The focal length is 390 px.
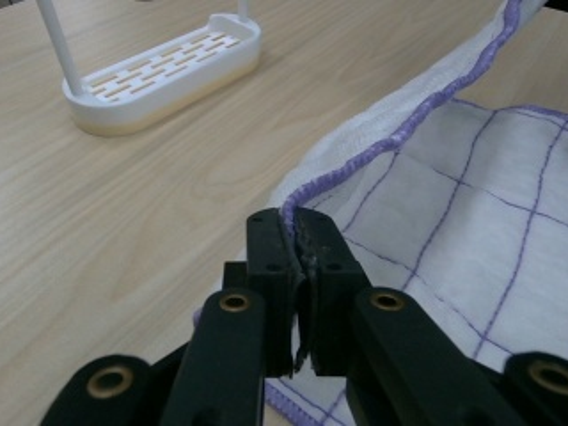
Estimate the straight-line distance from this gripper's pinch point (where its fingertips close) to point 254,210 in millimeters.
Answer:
112

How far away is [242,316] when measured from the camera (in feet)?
0.211

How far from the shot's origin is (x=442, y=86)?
0.165 metres

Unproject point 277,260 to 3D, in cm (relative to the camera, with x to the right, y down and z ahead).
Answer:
(-0.1, 1.0, 7.9)

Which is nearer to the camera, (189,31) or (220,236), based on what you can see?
(220,236)

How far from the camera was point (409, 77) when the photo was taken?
13.02 inches

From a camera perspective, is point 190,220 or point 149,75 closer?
point 190,220

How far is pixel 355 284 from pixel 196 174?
0.600 feet

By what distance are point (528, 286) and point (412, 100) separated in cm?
12.0

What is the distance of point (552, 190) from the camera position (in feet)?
0.822

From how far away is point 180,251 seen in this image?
0.201 meters

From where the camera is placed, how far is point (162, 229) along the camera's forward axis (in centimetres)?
20.9

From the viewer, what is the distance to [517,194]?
248 millimetres

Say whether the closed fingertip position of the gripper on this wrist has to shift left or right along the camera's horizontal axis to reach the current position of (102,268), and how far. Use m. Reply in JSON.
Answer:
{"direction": "left", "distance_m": 0.094}

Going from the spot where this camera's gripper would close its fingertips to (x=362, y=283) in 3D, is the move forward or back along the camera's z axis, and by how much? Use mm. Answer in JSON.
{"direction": "back", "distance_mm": 40}

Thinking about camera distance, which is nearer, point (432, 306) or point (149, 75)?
point (432, 306)

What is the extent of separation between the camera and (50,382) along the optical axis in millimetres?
153

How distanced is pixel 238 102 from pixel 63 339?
20.0 cm

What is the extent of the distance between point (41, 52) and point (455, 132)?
1.138ft

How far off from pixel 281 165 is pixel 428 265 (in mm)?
105

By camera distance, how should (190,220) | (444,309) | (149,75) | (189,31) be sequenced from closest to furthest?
(444,309), (190,220), (149,75), (189,31)

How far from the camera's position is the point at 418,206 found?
23.4 cm

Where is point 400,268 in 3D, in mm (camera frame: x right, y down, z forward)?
(60, 29, 205)

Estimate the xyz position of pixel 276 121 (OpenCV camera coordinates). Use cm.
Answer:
(-0.6, -6.6, 27.8)

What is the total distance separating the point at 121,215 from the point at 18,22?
28.7 cm

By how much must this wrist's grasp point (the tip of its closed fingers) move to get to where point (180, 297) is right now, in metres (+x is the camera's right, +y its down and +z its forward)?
(-0.052, 0.033, 0.070)

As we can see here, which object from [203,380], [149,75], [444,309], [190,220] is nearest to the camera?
[203,380]
